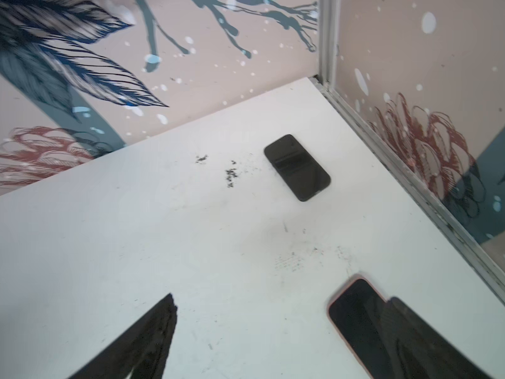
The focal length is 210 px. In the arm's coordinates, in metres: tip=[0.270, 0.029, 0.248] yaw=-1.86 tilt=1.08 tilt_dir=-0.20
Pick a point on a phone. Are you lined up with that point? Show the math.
Phone: at (303, 174)
Spot straight below the gripper: (308, 332)
Error right in the image ≈ 0.012 m (measured parallel to the ground, though from here the point appears left of the landing spot)
Error up in the image ≈ 0.241 m
Image right, in the arm's axes = (cos(yaw), sin(yaw)) = (cos(-1.86), sin(-1.86)) = (-0.285, -0.958)
Image up, in the arm's axes = (-sin(yaw), cos(yaw)) = (0.958, -0.285)
Move = error right · image right + error up · image up = 0.012 · (-0.285, -0.958) + 0.241 · (0.958, -0.285) = (0.227, -0.080) m
Target = tip + move = (0.270, 0.029) + (0.227, -0.080) = (0.497, -0.051) m
Length of the move = √(0.227² + (-0.080)²) = 0.241 m
Lined up (within 0.02 m)? 0.241 ≥ 0.02, so no
